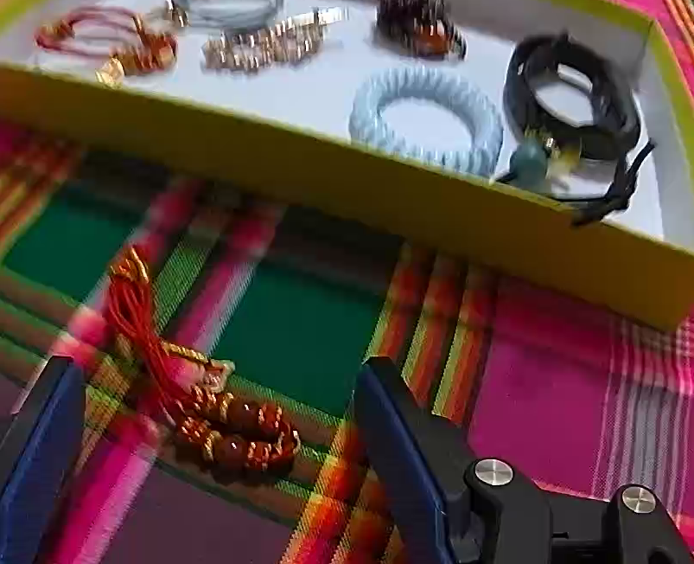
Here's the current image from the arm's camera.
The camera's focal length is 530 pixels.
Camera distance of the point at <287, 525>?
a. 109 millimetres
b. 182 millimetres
a
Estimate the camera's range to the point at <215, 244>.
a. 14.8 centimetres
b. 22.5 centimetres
a
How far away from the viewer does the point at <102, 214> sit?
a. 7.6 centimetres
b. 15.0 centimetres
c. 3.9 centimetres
b
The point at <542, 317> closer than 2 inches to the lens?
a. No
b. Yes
a
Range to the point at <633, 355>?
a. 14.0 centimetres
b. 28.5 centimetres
a
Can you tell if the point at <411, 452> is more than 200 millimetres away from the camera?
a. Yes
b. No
b
